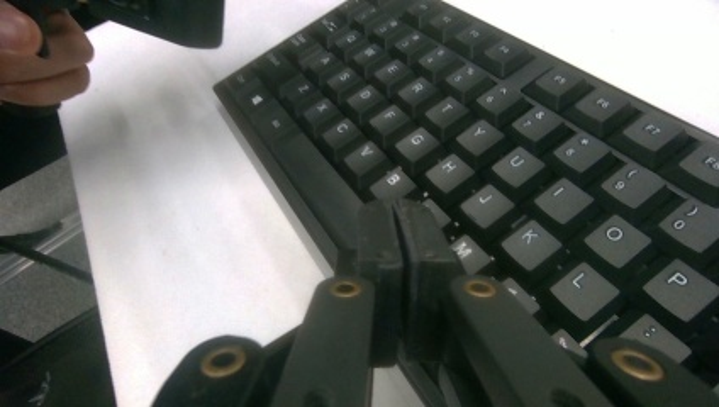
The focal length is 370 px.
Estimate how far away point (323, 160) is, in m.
0.155
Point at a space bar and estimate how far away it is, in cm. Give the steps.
Pixel: (331, 199)
Edges: (306, 202), (340, 177)
Span in the image = sqrt((340 - 306)**2 + (202 - 177)**2) = 42 px
Actual span ~ 1.7 cm
Depth = focal length * actual span / span in the image = 370 * 1.7 / 42 = 15.0 cm
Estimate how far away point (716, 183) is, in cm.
11.0
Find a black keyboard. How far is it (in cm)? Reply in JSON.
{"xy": [402, 105], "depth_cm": 16.3}
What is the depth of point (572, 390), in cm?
4.6
